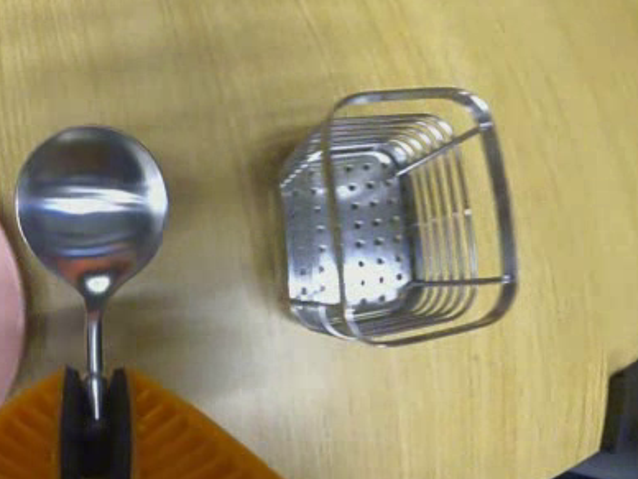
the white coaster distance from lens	not in frame
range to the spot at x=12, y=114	25.9 cm
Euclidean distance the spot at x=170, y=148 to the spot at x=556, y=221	25.5 cm
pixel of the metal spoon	x=92, y=204
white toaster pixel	white toaster not visible
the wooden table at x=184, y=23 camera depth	28.6 cm
